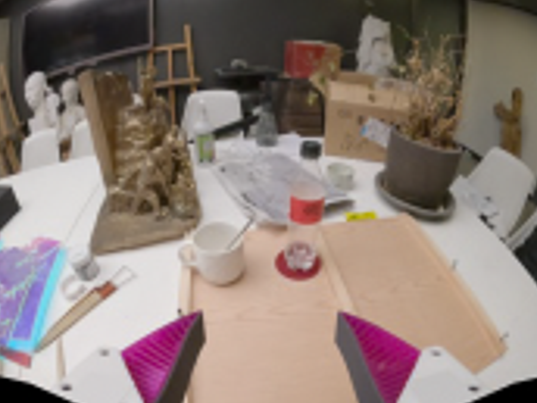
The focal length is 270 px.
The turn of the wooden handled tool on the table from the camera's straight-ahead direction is 38 degrees.
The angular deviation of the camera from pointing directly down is 57 degrees.
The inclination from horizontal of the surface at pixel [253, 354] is 1 degree.
